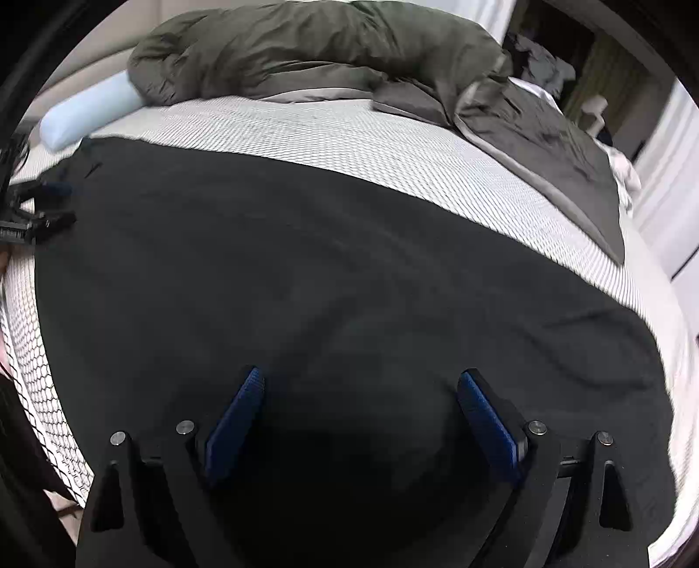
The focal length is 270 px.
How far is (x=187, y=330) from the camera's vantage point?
0.11 meters

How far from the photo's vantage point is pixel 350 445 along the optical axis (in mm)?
98

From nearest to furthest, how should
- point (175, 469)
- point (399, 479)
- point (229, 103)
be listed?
point (175, 469)
point (399, 479)
point (229, 103)

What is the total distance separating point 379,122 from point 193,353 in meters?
0.45

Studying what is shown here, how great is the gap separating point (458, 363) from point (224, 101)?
63.5 cm

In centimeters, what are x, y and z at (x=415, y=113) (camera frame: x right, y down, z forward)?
(13.7, -42.7, 49.8)

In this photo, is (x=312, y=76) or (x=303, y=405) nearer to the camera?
(x=303, y=405)

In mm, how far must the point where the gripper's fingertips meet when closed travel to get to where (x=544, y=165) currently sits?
541

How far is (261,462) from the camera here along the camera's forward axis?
8.7 cm

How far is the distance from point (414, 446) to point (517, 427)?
0.156 ft

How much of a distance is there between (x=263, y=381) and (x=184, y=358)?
0.137ft

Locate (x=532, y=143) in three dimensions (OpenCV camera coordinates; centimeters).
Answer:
(40.5, -35.8, 43.8)

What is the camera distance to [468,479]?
0.296 ft

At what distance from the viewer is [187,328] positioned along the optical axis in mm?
114

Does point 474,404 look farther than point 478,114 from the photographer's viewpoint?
No

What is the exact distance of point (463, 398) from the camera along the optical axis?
0.10m

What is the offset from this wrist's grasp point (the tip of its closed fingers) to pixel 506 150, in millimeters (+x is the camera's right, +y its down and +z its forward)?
(297, -330, 280)

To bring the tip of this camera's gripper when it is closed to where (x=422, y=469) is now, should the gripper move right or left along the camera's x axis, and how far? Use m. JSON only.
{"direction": "right", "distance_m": 0.027}

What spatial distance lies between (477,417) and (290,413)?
7.4 centimetres

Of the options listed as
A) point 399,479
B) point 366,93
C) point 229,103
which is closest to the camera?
point 399,479

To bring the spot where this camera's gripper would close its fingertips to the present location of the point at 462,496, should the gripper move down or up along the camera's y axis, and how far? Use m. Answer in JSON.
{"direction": "down", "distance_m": 0.047}

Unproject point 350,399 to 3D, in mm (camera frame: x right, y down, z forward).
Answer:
(-2, 42, 110)

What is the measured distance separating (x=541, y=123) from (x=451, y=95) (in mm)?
310

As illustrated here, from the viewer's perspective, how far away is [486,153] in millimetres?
426

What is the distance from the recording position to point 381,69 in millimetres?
523

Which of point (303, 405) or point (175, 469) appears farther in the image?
point (303, 405)

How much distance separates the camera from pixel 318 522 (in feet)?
0.24
